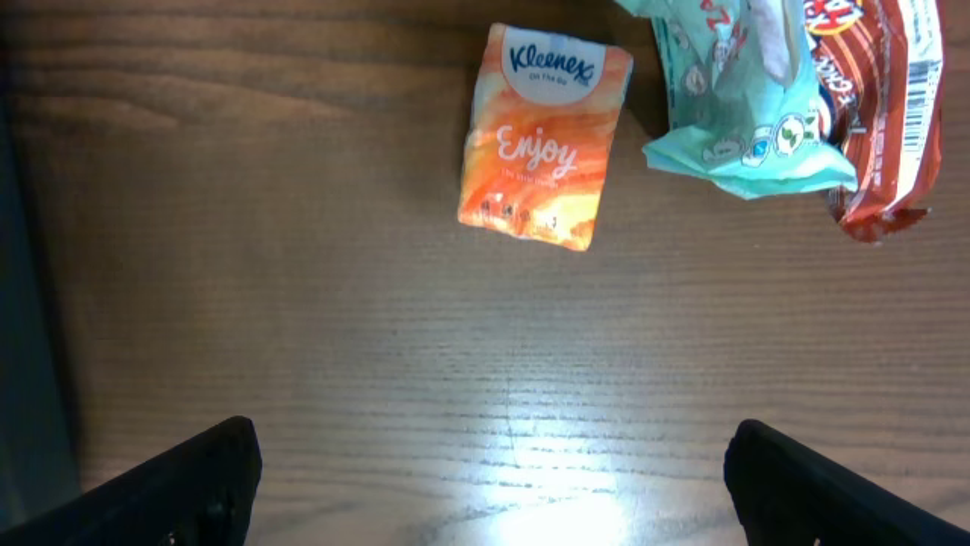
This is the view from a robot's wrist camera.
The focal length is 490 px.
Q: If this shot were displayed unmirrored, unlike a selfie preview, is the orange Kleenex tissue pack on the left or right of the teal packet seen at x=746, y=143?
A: left
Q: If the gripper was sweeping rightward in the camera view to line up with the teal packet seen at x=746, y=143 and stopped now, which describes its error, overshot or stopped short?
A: stopped short
